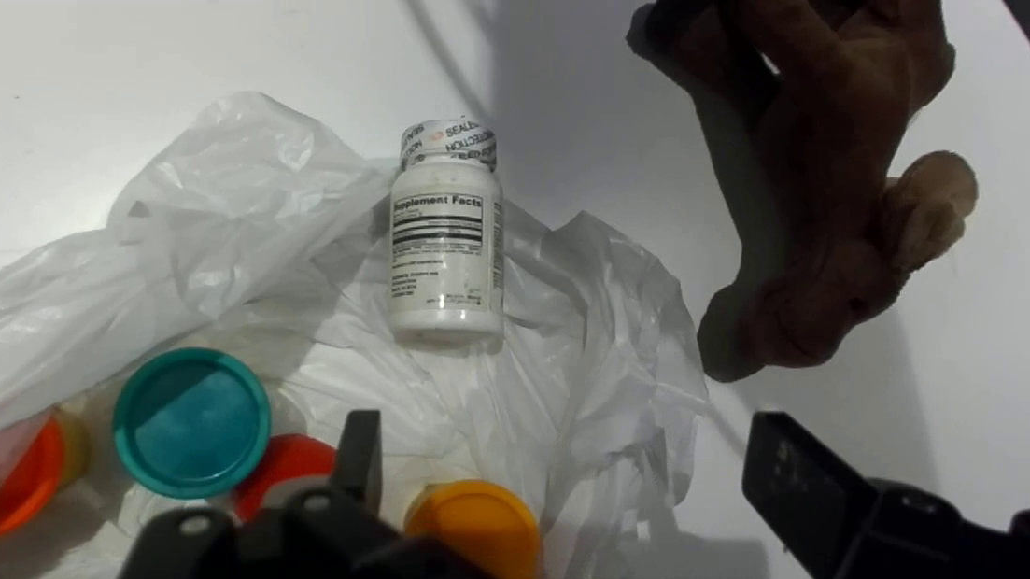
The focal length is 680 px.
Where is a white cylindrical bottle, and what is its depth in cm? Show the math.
Location: (447, 252)
Endpoints: (389, 231), (504, 233)
Apparent span = √((504 - 389)² + (233 - 231)²) = 115 px
Physical span ≈ 4.4 cm
Distance from the camera = focal length · physical span / apparent span = 680 · 4.4 / 115 = 26.0 cm
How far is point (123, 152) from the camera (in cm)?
28.7
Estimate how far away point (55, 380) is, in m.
0.209
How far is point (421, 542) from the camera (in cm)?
9.7
